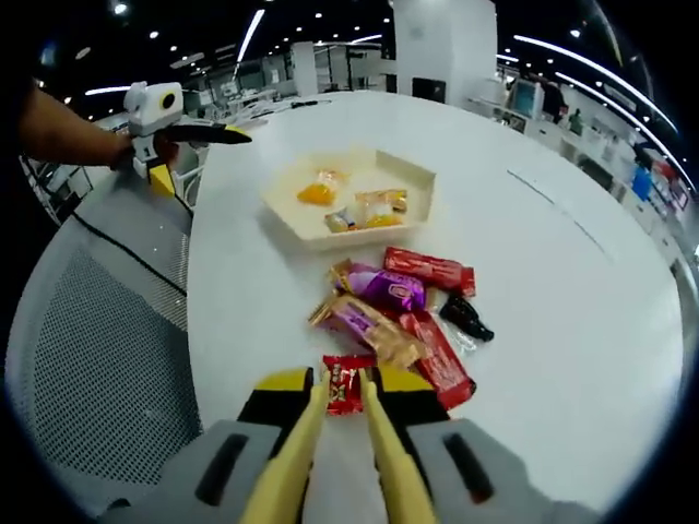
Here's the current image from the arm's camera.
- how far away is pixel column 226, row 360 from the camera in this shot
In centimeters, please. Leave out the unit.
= 15.7
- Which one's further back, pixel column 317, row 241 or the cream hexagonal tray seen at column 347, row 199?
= cream hexagonal tray seen at column 347, row 199
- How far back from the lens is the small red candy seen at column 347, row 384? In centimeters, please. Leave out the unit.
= 13.0
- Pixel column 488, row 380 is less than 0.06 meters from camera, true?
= No.
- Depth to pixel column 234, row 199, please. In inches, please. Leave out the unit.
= 12.8
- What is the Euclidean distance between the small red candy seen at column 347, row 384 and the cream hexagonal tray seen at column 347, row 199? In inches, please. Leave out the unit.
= 8.6
